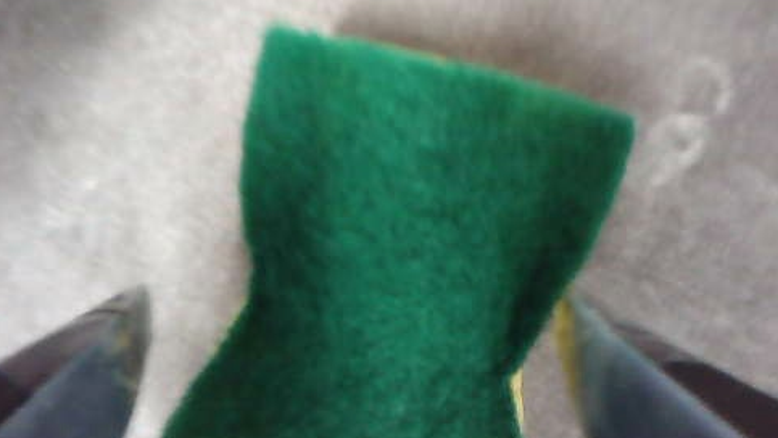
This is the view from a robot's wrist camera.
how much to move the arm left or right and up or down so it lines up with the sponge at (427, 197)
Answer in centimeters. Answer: 1.2cm to the right, 2.4cm up
